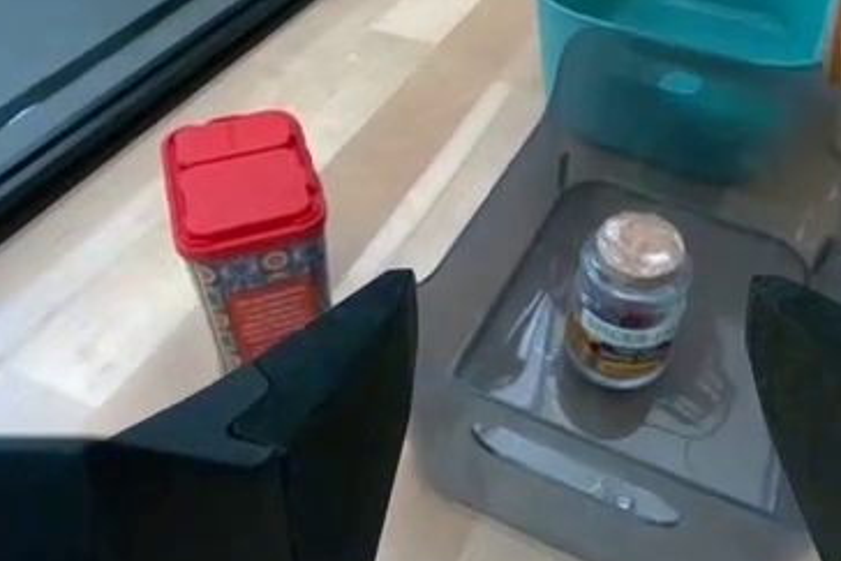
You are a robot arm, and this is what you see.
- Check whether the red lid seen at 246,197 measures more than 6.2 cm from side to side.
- no
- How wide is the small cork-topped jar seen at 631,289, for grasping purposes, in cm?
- 3.9 cm
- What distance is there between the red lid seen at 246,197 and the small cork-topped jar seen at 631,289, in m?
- 0.131 m
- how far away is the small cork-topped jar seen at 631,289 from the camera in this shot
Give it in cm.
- 25.2 cm
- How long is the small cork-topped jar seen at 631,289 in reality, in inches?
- 2.6 in
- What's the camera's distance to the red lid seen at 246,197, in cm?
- 24.1 cm
